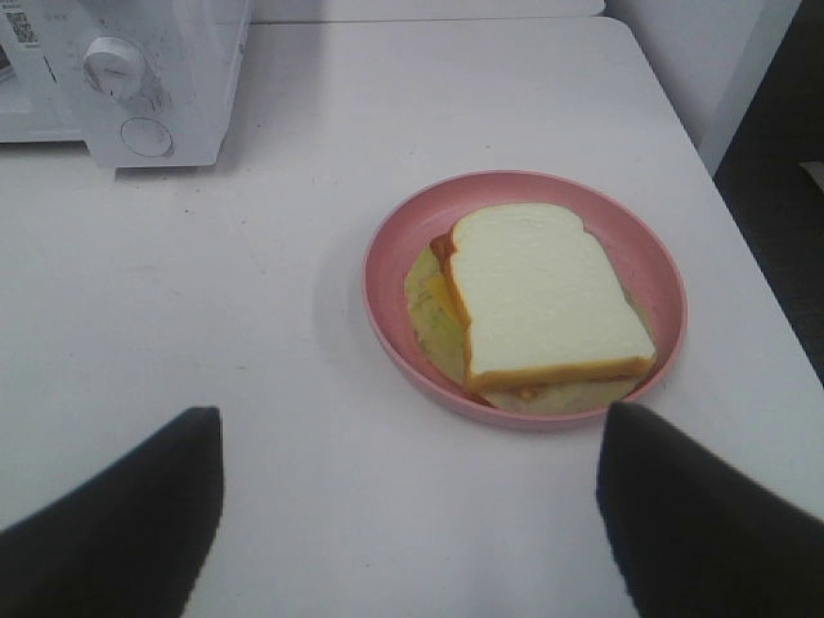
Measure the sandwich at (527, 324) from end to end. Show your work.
Actual span ≈ 14.2 cm
Endpoints: (467, 215), (574, 411)
Apparent span = √((574 - 467)² + (411 - 215)²) = 223 px
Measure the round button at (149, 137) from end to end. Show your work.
Actual span ≈ 3.6 cm
Endpoints: (121, 137), (171, 137)
Apparent span = 171 - 121 = 50 px
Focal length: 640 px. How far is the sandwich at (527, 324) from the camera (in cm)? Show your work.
Distance from the camera = focal length · actual span / apparent span = 640 · 14.2 / 223 = 40.8 cm
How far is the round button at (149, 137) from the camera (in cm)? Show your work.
Distance from the camera = focal length · actual span / apparent span = 640 · 3.6 / 50 = 46.1 cm
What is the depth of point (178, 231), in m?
0.488
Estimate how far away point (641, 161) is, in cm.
54.9
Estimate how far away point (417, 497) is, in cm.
35.8
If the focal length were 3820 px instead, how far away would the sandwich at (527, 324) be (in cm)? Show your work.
Distance from the camera = focal length · actual span / apparent span = 3820 · 14.2 / 223 = 243.2 cm
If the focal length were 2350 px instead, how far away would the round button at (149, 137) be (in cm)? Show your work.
Distance from the camera = focal length · actual span / apparent span = 2350 · 3.6 / 50 = 169.2 cm
